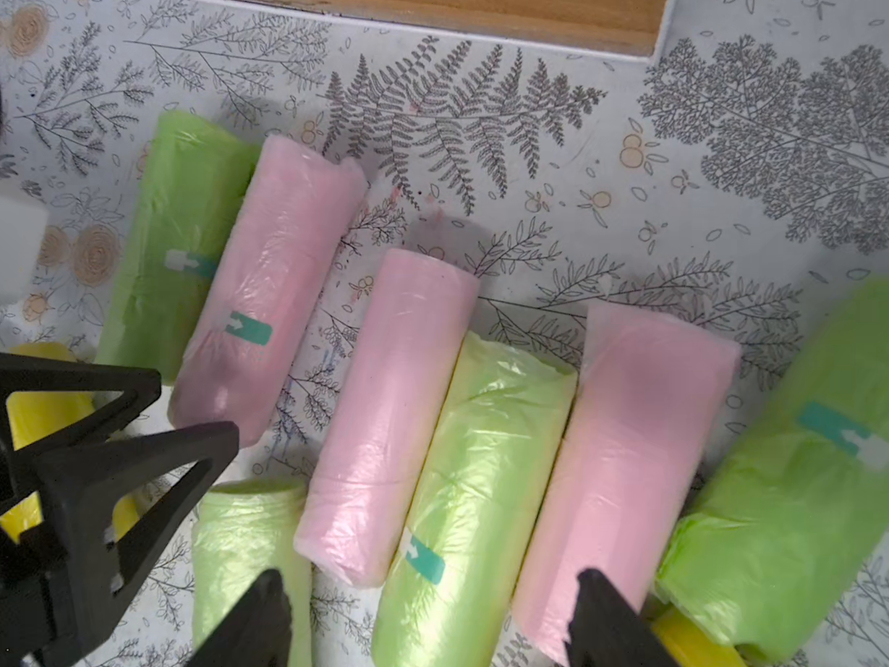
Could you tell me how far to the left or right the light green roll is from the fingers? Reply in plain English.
My estimate is 0.7 inches to the right.
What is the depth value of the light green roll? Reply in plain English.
Roughly 7.8 inches from the viewpoint.
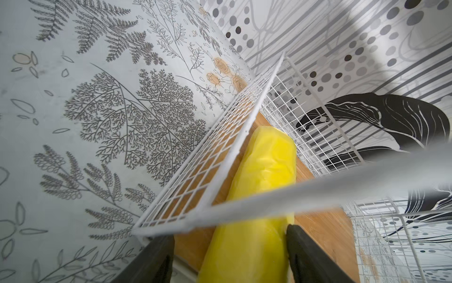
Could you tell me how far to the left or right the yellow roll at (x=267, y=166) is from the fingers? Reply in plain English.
My estimate is 1.1 inches to the right.
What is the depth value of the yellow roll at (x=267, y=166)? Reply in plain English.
Roughly 4.7 inches from the viewpoint.
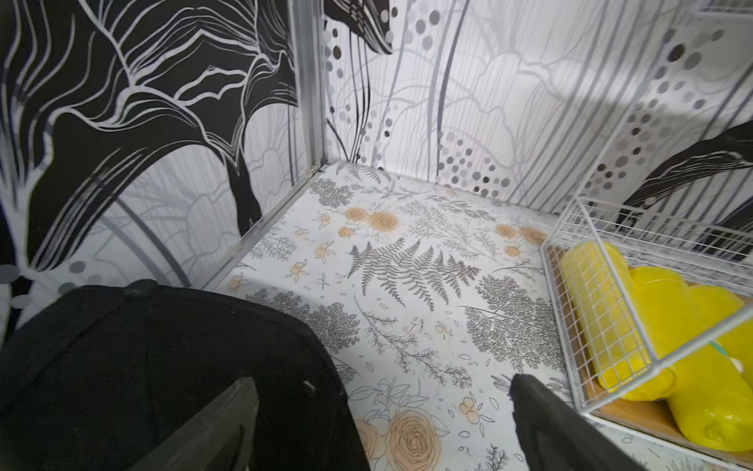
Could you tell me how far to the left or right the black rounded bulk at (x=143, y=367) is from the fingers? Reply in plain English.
My estimate is 4.3 inches to the left.
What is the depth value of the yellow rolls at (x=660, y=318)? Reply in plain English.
Roughly 9.4 inches from the viewpoint.
